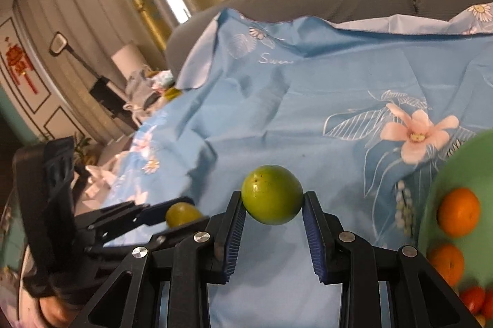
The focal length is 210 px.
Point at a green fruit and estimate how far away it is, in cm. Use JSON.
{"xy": [271, 191], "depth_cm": 10.3}
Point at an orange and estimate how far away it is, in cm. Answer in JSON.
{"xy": [449, 213], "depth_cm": 13.3}
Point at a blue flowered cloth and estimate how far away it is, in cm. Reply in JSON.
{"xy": [394, 122], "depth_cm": 22.5}
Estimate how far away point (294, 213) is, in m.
0.110
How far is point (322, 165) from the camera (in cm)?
26.5
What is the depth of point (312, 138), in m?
0.280
